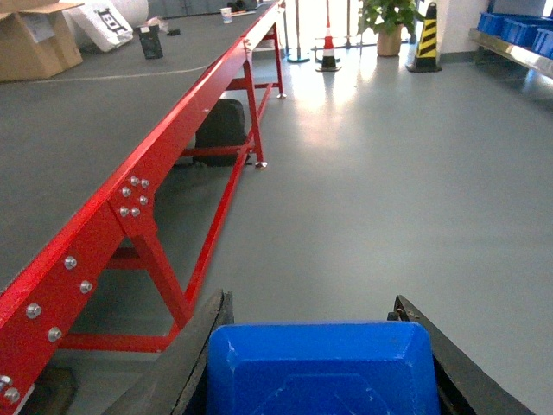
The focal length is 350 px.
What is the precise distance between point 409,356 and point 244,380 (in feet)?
0.114

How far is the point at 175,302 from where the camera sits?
944 mm

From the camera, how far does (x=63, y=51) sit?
154.1 cm

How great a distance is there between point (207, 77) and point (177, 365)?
1.319 meters

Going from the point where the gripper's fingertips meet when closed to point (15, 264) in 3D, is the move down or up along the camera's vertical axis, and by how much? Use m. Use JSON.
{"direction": "down", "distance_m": 0.046}

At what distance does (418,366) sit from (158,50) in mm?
1789

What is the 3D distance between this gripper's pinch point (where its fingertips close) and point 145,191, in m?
0.741

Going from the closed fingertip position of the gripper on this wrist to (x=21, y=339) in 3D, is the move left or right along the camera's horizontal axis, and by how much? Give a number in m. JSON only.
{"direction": "left", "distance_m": 0.339}

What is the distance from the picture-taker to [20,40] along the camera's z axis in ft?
4.467

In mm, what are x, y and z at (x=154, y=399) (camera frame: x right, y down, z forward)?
(-23, 32, 61)

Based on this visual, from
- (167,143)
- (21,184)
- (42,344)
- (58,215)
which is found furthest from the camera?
(167,143)

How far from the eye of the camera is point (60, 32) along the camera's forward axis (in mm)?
1531

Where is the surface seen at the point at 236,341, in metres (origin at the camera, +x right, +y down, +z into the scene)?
(-0.009, 0.024, 0.067)

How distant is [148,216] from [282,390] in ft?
2.544

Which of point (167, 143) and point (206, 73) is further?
point (206, 73)

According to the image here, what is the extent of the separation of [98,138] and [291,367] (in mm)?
962

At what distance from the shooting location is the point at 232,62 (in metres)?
1.577

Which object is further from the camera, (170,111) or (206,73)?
(206,73)

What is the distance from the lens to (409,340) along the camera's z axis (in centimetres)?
7.0

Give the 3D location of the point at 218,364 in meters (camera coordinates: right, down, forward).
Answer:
(-0.012, 0.027, 0.064)

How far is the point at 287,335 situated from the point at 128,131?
947 millimetres

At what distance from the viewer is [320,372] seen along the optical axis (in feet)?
0.196

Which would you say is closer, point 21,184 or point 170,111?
point 21,184

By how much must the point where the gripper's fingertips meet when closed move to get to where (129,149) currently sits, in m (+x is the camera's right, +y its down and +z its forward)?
(-0.362, -0.178, 0.697)

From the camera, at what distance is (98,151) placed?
80.6 centimetres

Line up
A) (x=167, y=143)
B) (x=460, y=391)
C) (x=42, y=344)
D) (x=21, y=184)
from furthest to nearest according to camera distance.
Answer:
(x=167, y=143), (x=21, y=184), (x=42, y=344), (x=460, y=391)

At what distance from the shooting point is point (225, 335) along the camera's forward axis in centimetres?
6.9
